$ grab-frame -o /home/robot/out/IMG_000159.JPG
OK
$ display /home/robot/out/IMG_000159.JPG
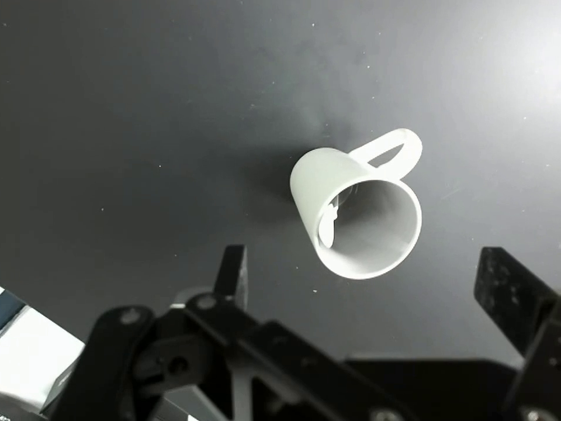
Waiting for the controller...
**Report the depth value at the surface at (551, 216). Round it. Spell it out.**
Fifty-one centimetres

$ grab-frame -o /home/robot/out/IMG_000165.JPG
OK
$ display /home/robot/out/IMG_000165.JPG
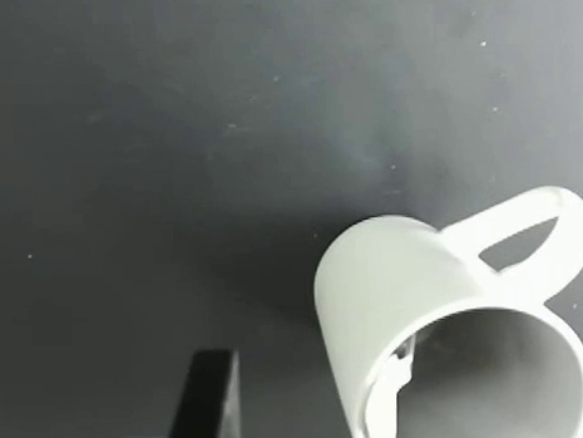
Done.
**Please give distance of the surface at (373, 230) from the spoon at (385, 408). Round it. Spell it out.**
Eleven centimetres

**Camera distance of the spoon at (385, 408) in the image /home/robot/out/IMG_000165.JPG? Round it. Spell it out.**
Thirty-one centimetres

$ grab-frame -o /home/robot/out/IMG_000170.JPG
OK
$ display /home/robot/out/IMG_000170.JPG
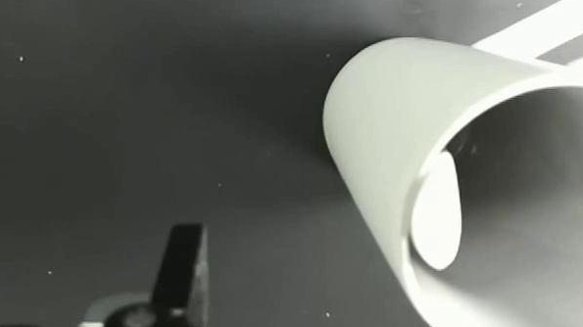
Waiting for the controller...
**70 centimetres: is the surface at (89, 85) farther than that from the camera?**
No

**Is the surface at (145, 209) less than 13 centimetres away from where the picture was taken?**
No

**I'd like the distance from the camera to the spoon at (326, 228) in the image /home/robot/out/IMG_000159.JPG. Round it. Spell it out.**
Thirty-two centimetres

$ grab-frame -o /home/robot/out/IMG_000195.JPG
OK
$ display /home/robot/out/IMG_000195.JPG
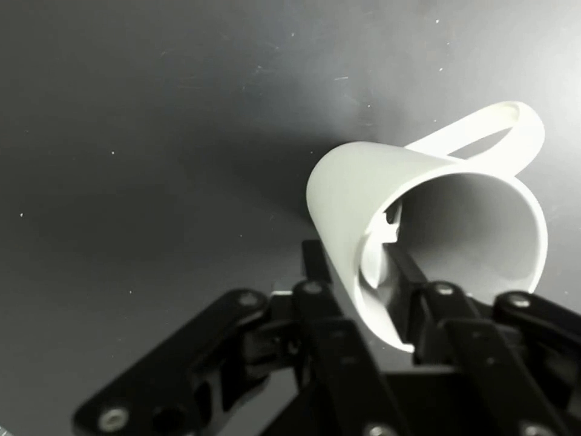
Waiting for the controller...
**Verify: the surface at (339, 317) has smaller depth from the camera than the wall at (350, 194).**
Yes

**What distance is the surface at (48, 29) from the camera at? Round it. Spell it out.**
Twenty-five centimetres

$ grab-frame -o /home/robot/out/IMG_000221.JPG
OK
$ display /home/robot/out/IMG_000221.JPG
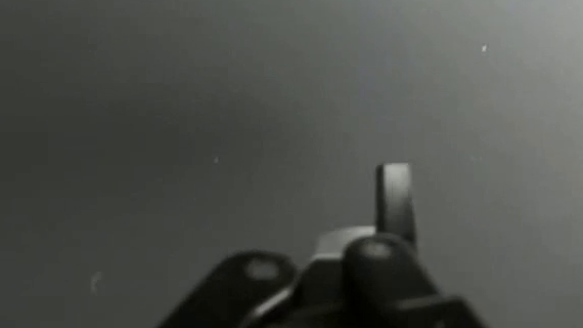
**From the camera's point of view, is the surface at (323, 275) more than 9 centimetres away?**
Yes

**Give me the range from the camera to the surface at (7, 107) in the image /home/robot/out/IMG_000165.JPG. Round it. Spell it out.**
Thirty-nine centimetres

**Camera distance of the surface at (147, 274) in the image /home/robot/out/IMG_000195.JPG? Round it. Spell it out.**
Thirty centimetres

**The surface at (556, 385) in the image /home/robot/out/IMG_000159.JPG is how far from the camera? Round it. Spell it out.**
Eight centimetres

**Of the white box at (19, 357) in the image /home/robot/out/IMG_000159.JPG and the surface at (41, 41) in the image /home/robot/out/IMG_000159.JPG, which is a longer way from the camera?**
The white box at (19, 357) in the image /home/robot/out/IMG_000159.JPG

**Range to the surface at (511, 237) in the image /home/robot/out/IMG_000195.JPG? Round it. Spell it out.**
Twenty-one centimetres

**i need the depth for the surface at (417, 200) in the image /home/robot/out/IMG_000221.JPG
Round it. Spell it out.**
Thirty centimetres

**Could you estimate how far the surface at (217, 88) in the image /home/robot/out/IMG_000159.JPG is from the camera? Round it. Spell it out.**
Thirty-nine centimetres

